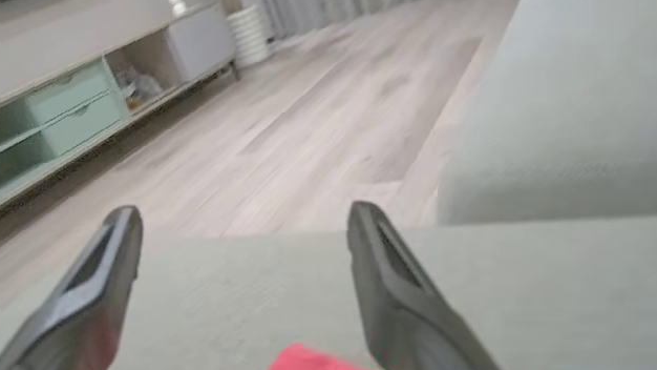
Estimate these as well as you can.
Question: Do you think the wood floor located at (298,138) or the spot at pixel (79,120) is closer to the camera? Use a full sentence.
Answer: In this photo, of the wood floor located at (298,138) and the spot at pixel (79,120), the one closer to the camera is the wood floor located at (298,138).

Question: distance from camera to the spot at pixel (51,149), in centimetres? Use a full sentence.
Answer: In camera coordinates, the spot at pixel (51,149) has a depth of 199.2 centimetres.

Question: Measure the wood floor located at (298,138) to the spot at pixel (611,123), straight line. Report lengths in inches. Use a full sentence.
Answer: Going straight from the wood floor located at (298,138) to the spot at pixel (611,123) covers 53.5 inches.

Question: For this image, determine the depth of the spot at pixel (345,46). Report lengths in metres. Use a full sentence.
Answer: The distance between the lens and the spot at pixel (345,46) is 2.942 metres.

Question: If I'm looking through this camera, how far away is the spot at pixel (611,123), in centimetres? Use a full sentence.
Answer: The camera sees the spot at pixel (611,123) at a depth of 51.4 centimetres.

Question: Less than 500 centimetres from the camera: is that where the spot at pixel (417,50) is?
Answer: yep

